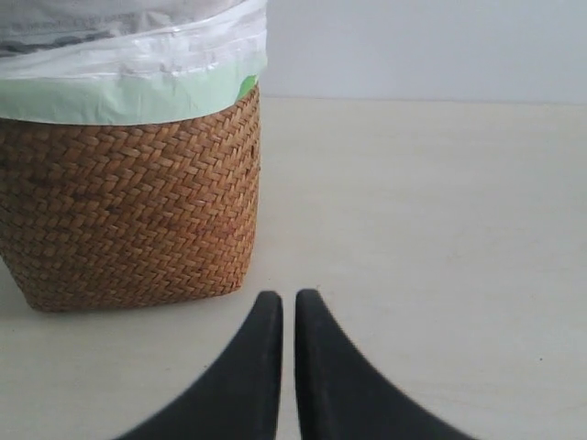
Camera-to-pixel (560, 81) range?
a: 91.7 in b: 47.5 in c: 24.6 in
c
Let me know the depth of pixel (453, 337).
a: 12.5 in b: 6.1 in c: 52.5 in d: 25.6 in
a
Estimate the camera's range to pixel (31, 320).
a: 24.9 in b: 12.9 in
b
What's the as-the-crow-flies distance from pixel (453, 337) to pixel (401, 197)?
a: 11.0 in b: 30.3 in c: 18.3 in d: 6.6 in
d
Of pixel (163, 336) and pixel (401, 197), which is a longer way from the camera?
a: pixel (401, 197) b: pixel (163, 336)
a
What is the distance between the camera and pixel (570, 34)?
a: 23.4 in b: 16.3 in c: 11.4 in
a
